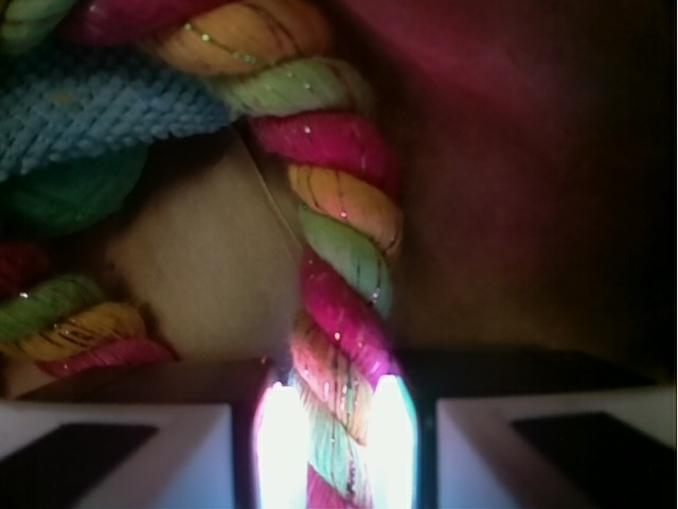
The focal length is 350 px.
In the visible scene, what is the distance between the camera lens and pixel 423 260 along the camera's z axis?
71mm

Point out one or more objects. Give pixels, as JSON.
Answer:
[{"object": "blue knitted cloth", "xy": [95, 105]}, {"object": "multicolored rope", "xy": [341, 255]}]
